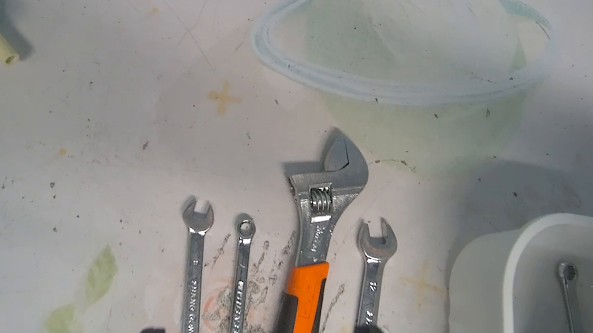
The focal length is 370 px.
Prompt: Moving forward 30 centimetres along where it's aimed, does the hand stay short of the shiny wrench near (x=246, y=225)? True or false?
Response: false

